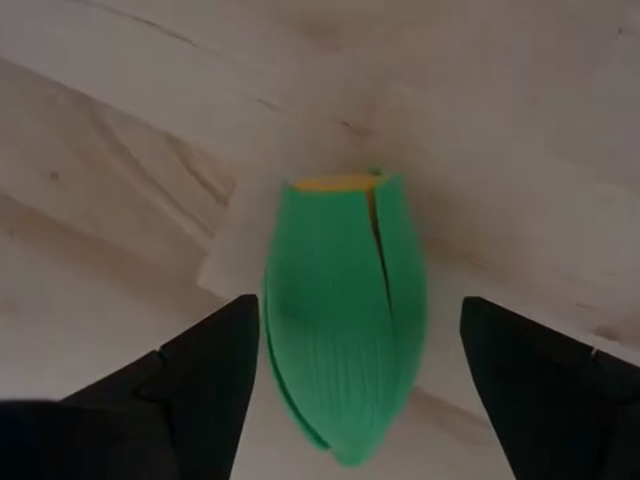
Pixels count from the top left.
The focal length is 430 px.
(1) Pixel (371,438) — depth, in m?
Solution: It's roughly 0.123m from the lens.
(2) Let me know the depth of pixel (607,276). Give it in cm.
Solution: It's about 14.4cm away.
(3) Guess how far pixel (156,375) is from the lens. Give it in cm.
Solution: 6.5cm.
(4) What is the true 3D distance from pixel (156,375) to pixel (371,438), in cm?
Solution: Around 7.9cm, point to point.
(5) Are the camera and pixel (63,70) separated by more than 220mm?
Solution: no
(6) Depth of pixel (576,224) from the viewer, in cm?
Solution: Roughly 14.2cm from the viewpoint.
